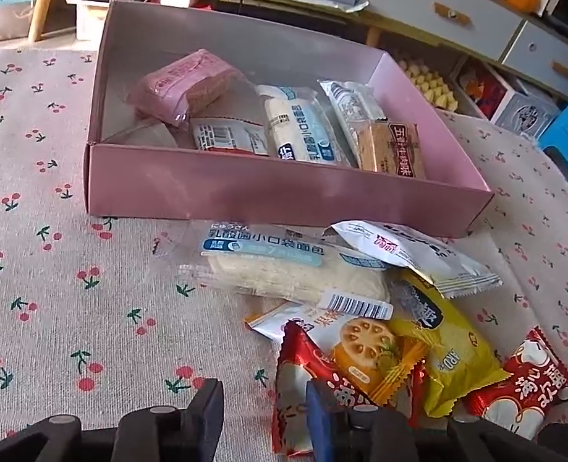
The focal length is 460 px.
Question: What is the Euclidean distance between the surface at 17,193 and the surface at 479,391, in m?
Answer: 0.261m.

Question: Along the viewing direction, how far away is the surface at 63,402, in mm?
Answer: 152mm.

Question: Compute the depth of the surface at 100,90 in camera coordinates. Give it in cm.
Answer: 22.5cm.

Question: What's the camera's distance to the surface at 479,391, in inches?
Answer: 8.3in.

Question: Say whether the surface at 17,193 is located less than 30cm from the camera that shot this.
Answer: Yes.

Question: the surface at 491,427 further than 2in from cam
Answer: Yes.

